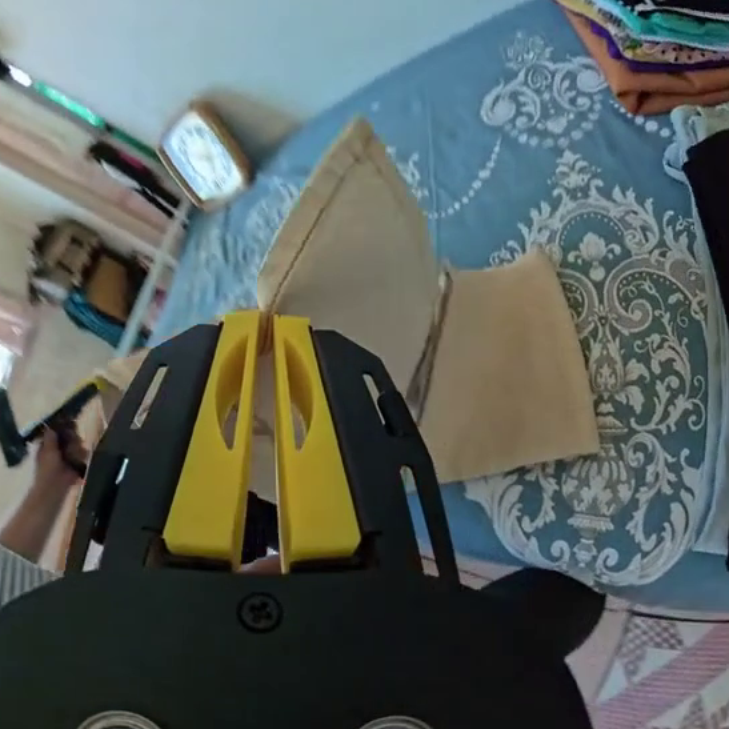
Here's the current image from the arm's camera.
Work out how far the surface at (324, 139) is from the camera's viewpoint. 94.5 cm
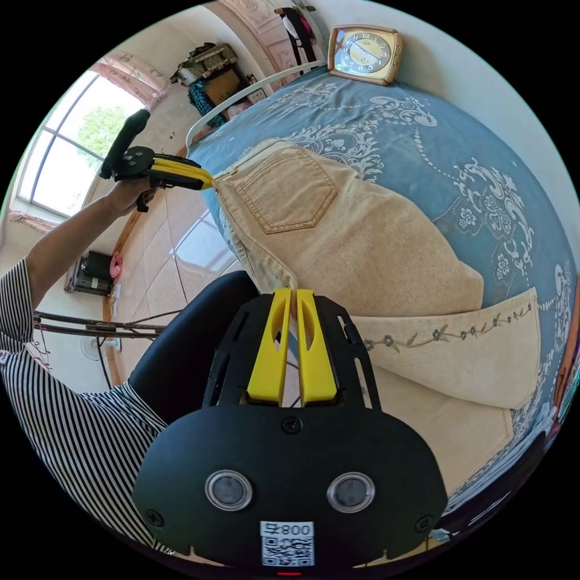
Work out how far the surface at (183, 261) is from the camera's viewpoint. 130.5 cm
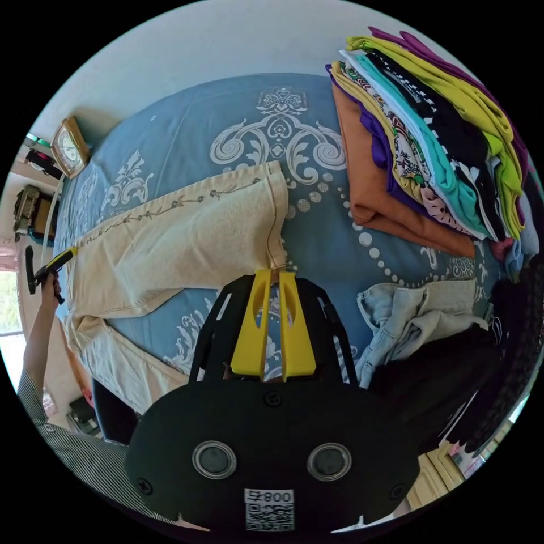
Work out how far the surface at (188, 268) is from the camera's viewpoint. 21.5 cm
